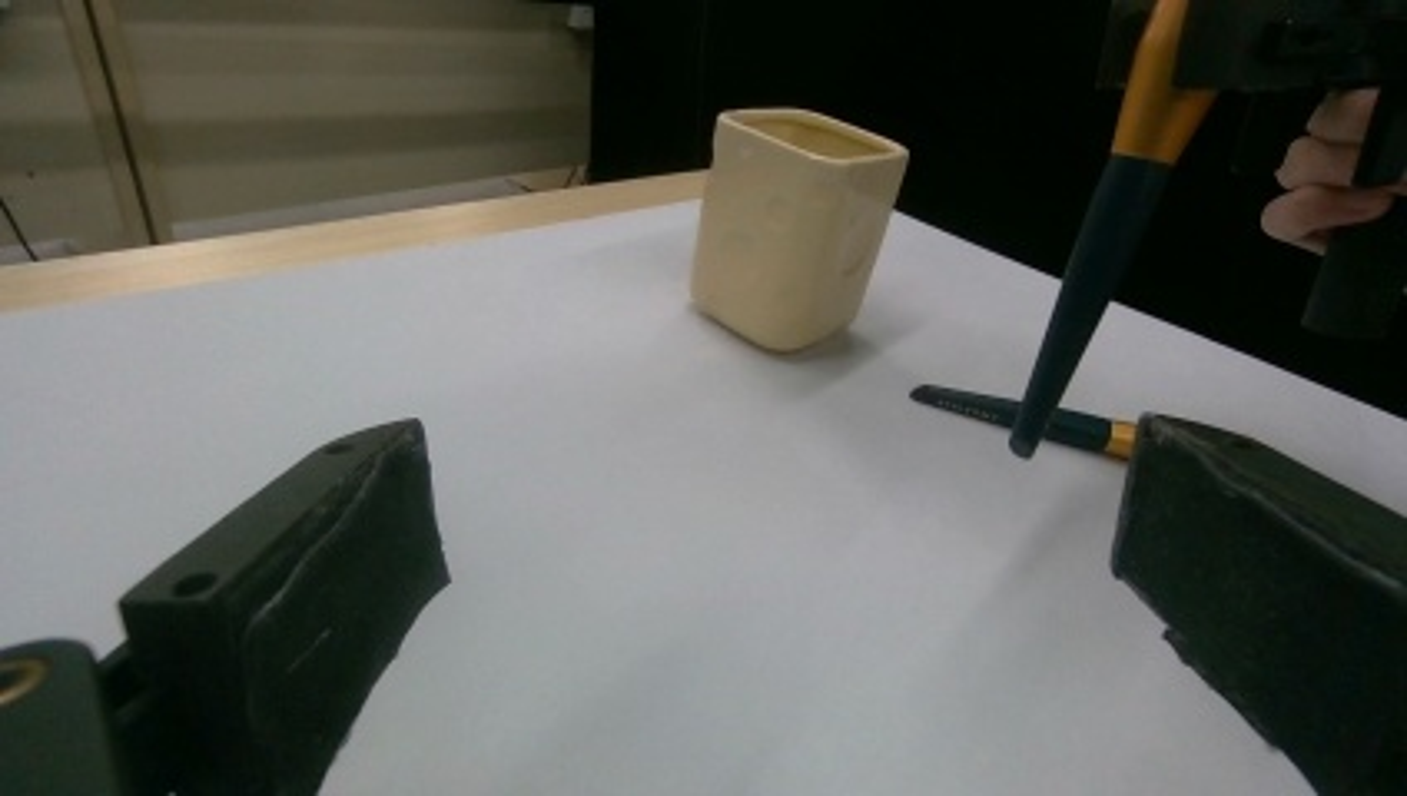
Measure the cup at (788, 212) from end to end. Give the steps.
Physical size ≈ 13.3 cm
Edges: (747, 338), (820, 118)
Size in pixels = √((820 - 747)² + (338 - 118)²) = 232 px
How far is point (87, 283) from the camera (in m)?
0.367
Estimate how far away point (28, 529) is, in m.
0.221
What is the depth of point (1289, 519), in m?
0.067
